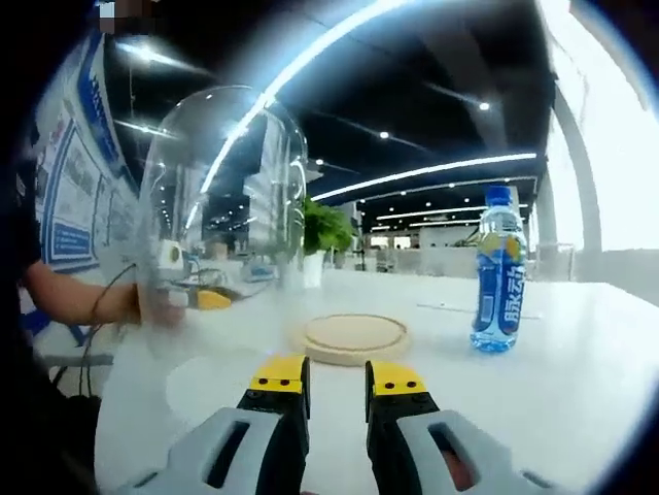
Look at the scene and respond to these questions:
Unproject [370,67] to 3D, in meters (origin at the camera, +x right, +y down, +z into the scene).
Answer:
(0.353, -2.048, 1.741)

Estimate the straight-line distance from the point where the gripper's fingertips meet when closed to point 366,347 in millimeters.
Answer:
123

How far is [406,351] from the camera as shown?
9.90 inches

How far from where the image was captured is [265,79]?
5.918 feet

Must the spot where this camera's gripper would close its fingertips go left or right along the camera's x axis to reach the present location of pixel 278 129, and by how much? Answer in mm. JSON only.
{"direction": "left", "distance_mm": 60}

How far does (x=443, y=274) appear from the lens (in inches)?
43.90

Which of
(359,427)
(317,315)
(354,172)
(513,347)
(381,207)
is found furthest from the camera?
(381,207)

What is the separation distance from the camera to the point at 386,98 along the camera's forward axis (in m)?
2.218

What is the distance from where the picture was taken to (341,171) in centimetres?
413.8

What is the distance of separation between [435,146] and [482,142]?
0.847m

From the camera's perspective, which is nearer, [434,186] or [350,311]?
[350,311]

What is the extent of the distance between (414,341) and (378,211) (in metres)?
4.973

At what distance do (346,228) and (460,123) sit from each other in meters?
2.983

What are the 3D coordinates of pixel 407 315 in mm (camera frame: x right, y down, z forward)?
(140, 124, 416)

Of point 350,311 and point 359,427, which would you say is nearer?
point 359,427

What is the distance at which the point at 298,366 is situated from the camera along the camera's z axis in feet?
0.295

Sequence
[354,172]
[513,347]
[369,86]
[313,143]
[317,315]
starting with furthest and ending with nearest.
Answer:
1. [354,172]
2. [313,143]
3. [369,86]
4. [317,315]
5. [513,347]

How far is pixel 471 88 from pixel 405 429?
10.037 feet

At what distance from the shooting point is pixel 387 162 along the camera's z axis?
3712mm

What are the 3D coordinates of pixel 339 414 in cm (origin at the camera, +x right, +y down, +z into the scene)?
(0.1, 12.6, 13.8)

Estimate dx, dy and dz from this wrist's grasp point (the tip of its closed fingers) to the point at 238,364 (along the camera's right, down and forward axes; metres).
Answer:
(-0.124, 0.070, 0.080)

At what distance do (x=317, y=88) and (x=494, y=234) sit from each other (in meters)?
2.785

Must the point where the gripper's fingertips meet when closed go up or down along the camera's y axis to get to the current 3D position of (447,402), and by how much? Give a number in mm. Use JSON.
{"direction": "down", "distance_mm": 70}

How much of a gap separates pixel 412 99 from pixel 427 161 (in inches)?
60.90

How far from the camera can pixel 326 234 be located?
0.680 m

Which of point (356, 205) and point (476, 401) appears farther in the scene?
point (356, 205)

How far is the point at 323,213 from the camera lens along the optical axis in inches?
26.97
